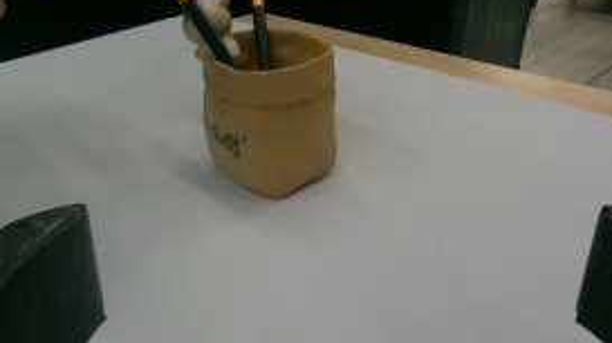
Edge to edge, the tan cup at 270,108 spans 0.075m.
